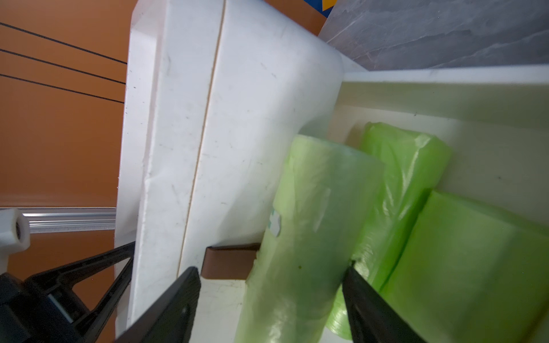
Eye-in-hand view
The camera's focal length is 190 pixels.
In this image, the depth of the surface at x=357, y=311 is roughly 80 mm.
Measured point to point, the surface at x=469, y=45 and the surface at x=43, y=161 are 689 mm apart.
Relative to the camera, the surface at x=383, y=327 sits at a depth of 62 mm.
